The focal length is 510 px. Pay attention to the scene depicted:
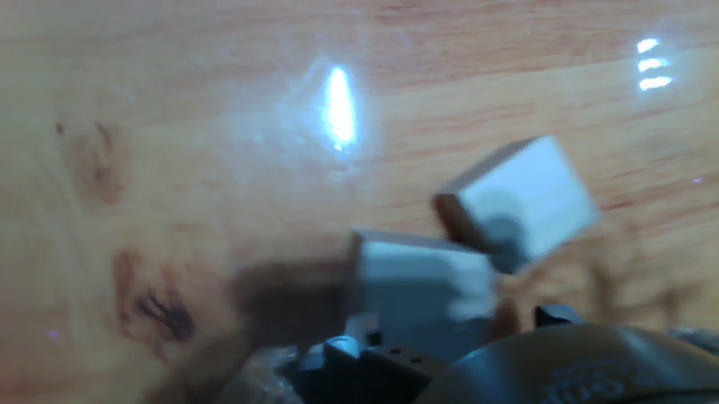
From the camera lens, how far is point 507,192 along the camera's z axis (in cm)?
23.7

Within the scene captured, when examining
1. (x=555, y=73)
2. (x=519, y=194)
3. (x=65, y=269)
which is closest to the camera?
(x=519, y=194)

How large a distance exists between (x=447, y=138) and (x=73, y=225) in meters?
0.199

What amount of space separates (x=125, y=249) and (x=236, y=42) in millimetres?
121

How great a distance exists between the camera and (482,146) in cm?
28.3

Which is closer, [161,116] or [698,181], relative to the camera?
[161,116]

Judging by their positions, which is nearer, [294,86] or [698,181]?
[294,86]

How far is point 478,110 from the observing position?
282mm

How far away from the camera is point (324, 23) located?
0.883 ft

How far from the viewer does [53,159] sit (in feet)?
0.833

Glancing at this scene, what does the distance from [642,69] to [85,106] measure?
30.2 cm

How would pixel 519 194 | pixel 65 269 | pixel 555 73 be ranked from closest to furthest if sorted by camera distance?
pixel 519 194 < pixel 65 269 < pixel 555 73

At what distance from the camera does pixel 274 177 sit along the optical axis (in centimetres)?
26.9

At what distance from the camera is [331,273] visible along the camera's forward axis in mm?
275

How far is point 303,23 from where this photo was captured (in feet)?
0.878

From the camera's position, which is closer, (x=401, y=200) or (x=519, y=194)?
(x=519, y=194)

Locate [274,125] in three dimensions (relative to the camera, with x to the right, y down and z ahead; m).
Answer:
(-0.049, -0.042, 0.268)

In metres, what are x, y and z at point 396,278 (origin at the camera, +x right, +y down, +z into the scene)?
(0.012, 0.031, 0.213)

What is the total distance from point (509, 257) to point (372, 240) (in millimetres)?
67

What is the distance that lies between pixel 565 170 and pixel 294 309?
154 millimetres

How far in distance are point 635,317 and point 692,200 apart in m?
0.077

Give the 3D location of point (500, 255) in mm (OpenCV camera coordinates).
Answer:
(63, 23, 239)

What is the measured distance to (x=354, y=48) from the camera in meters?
0.272
